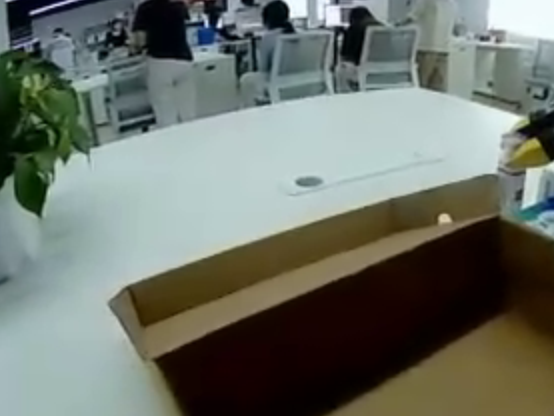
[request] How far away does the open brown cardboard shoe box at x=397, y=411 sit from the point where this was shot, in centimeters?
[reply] Approx. 25.8 centimeters.
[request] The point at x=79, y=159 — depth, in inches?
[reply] Approx. 37.9 inches.
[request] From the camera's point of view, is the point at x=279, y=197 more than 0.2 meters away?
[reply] Yes.
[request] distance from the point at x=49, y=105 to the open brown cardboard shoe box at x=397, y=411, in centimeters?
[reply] Approx. 53.7 centimeters.
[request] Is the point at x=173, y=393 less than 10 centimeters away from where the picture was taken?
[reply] No.
